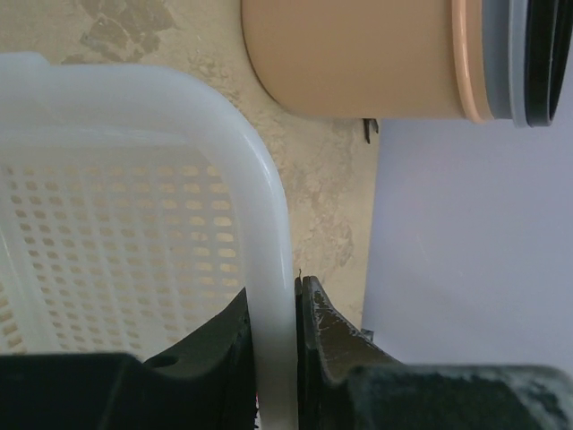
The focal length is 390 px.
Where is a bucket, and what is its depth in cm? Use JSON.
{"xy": [357, 58], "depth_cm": 35.3}
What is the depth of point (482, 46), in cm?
28.8
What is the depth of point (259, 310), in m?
0.104
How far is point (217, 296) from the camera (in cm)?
20.9
